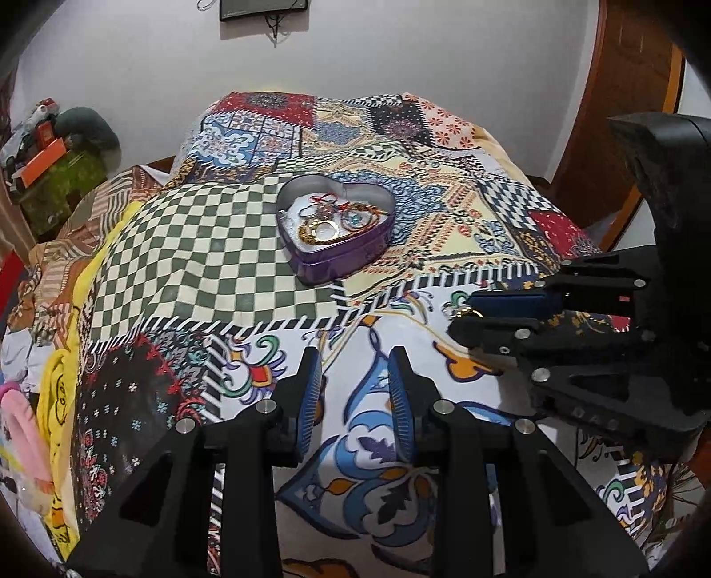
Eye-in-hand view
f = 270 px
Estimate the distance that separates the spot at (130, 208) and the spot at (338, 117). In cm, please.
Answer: Roughly 51.5 centimeters in a straight line.
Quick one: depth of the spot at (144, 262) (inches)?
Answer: 7.1 inches or so.
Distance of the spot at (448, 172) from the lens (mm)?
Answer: Depth: 288 millimeters.
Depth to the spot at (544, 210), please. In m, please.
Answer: 0.315 meters, roughly.
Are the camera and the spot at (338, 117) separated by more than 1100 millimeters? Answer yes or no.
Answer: No
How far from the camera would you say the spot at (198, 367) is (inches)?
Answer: It's about 5.2 inches away.
